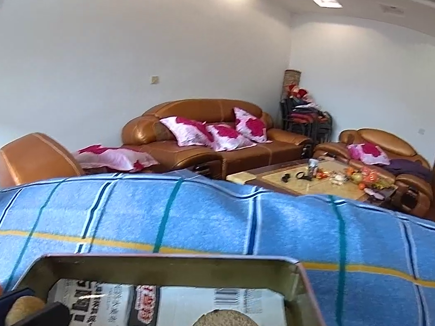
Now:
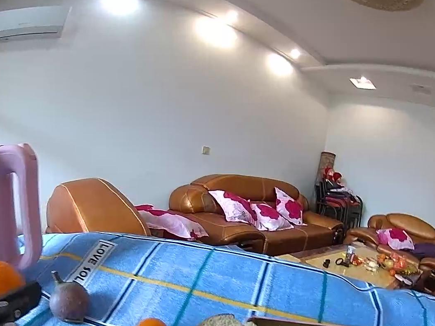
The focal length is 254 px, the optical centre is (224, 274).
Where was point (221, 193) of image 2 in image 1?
[172, 119]
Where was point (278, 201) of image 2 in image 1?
[238, 121]
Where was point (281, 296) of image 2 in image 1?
[112, 219]
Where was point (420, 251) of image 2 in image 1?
[396, 167]
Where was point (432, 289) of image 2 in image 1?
[411, 206]
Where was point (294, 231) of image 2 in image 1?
[256, 149]
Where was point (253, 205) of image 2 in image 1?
[209, 126]
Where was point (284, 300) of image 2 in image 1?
[115, 224]
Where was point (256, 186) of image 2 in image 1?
[213, 107]
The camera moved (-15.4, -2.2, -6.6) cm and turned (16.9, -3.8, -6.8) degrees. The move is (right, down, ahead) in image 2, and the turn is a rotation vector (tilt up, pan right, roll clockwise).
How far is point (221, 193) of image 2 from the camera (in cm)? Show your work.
Match in image 1: (172, 119)
Lens distortion: too large to triangulate
Estimated depth: about 229.6 cm
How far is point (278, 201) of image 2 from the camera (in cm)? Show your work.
Match in image 1: (238, 121)
Lens distortion: too large to triangulate
Estimated depth: about 286.9 cm
